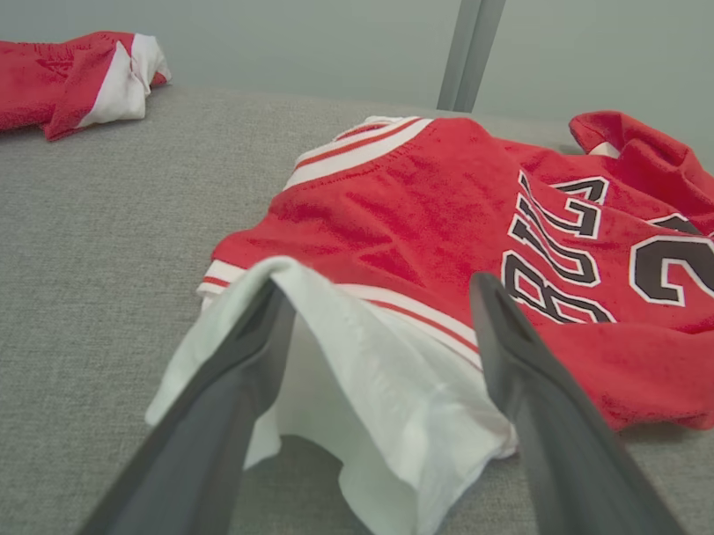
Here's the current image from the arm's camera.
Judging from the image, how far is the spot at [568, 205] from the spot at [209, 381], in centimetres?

Roughly 23.7 centimetres.

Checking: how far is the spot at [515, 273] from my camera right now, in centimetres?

Its depth is about 21.0 centimetres.

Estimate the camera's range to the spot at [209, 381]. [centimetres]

Close to 7.3 centimetres.

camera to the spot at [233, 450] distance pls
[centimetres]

I'd say 7.0 centimetres.

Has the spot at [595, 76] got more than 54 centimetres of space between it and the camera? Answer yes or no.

Yes

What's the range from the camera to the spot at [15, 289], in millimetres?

Somewhere near 188 millimetres.

